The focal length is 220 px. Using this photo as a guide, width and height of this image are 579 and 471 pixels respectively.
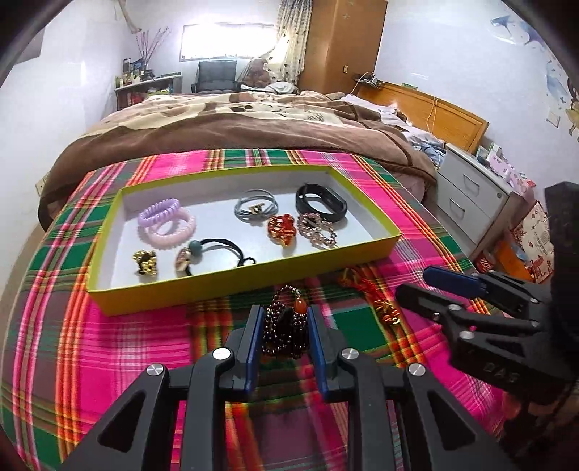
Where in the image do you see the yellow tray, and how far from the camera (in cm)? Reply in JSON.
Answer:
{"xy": [239, 280], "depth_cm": 15.5}

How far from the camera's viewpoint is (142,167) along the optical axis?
0.30 meters

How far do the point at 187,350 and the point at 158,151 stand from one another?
2.110 feet

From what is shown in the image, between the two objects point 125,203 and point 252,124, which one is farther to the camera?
point 252,124

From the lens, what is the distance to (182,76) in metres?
1.82

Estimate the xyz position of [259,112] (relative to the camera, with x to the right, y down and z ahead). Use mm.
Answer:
(-119, -613, 826)

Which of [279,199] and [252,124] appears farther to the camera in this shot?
[252,124]

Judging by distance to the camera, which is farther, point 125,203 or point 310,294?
point 125,203

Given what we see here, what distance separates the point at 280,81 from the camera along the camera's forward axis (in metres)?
2.15

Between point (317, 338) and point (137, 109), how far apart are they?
4.007 ft

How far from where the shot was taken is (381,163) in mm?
763

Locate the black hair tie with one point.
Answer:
(221,251)

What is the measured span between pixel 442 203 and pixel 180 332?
45.12 inches

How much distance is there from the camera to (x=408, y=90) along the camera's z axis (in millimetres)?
1239

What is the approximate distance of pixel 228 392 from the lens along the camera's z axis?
6.3 centimetres

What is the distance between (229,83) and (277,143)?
213.3 cm

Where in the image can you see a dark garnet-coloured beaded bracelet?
(286,331)

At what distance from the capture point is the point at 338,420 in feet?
0.36

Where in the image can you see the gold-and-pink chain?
(317, 230)

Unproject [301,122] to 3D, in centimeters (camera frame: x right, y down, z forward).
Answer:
(6.1, -55.4, 82.4)

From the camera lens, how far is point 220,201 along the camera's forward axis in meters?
0.25

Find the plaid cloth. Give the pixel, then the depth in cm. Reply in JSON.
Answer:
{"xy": [119, 347], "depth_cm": 11.7}
